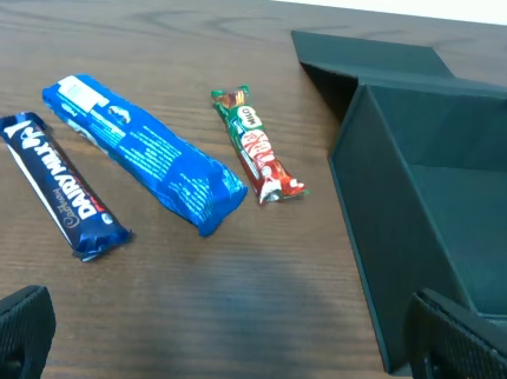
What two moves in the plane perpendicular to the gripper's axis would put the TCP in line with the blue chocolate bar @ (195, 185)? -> Left: 0.020 m, down: 0.048 m
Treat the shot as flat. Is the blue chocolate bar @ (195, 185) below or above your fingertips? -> Above
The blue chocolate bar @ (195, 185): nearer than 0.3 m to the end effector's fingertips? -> Yep
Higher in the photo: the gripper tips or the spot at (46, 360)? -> The gripper tips
